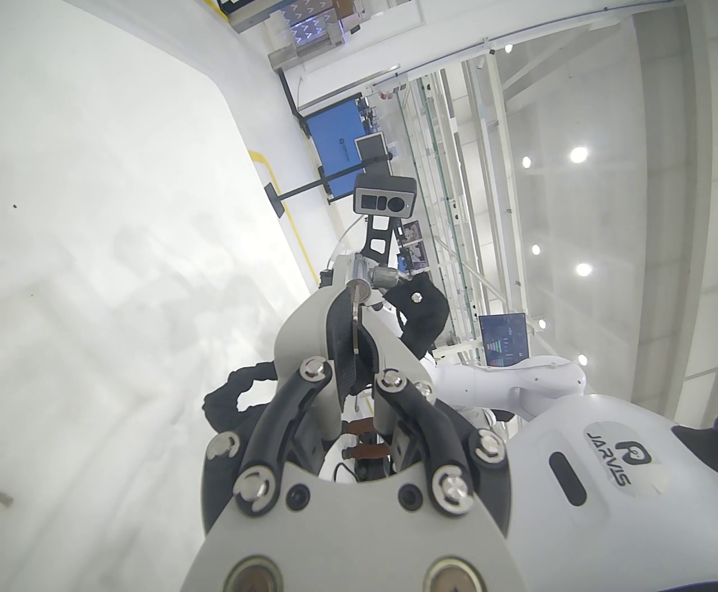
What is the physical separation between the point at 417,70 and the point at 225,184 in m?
4.227

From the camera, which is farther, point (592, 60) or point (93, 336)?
point (592, 60)

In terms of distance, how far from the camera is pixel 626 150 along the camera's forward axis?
2868 mm

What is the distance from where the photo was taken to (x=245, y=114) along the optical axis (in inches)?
97.61

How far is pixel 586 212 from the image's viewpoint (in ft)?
11.651

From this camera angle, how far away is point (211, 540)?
0.167 feet

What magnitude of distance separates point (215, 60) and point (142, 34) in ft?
3.036

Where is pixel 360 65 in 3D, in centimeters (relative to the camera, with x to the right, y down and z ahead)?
(10.9, -324.7, 345.6)

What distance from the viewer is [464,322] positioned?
5704 mm

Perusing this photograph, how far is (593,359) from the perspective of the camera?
165.52 inches

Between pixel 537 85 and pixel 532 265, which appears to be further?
pixel 532 265

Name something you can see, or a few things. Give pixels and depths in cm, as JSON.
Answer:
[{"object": "black sleeve", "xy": [423, 315], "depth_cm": 22.9}, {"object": "key", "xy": [355, 331], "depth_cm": 12.9}]

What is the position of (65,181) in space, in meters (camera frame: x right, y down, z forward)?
(-0.265, -0.115, 0.226)

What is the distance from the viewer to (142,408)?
0.232m

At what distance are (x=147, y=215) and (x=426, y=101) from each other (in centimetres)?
534.3

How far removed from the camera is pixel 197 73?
490 mm

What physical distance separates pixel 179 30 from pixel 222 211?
7.875 feet

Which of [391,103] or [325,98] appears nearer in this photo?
[325,98]
